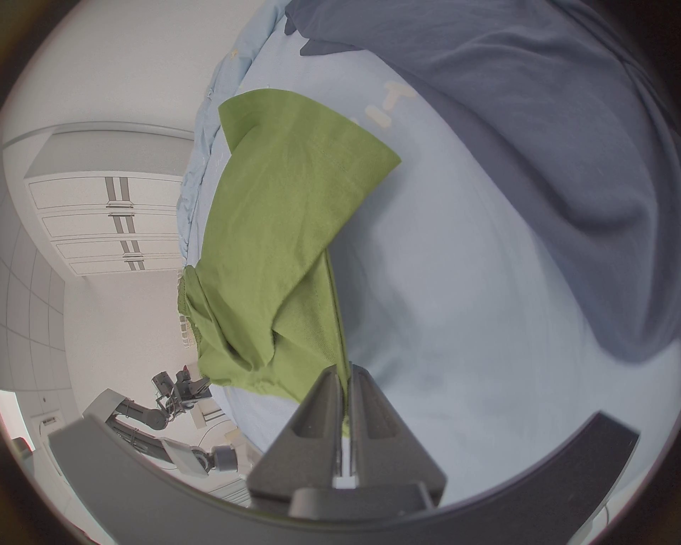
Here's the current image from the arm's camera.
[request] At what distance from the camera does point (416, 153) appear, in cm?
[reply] 8 cm
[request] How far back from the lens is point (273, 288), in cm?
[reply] 13 cm
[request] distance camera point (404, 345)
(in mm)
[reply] 89 mm
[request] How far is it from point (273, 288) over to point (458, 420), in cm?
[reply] 14 cm
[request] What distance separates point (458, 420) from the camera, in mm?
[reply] 68 mm
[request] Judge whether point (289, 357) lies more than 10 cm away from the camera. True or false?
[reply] true
